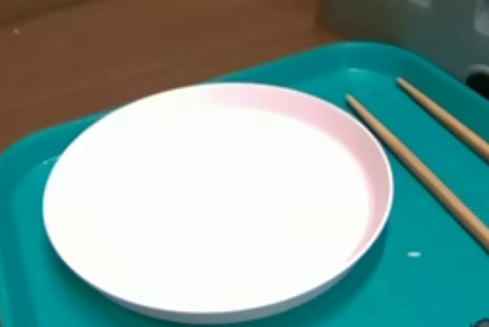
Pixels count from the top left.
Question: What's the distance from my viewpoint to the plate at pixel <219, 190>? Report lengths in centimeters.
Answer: Depth: 35.0 centimeters.

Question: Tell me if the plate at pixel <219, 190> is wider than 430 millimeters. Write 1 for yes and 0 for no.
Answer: 0

